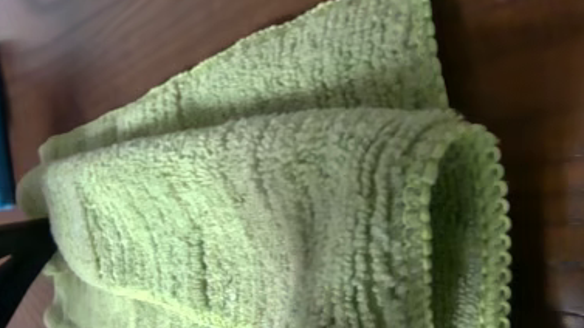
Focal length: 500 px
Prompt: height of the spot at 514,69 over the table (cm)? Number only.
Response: 0.0

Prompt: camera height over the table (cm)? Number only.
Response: 8.4

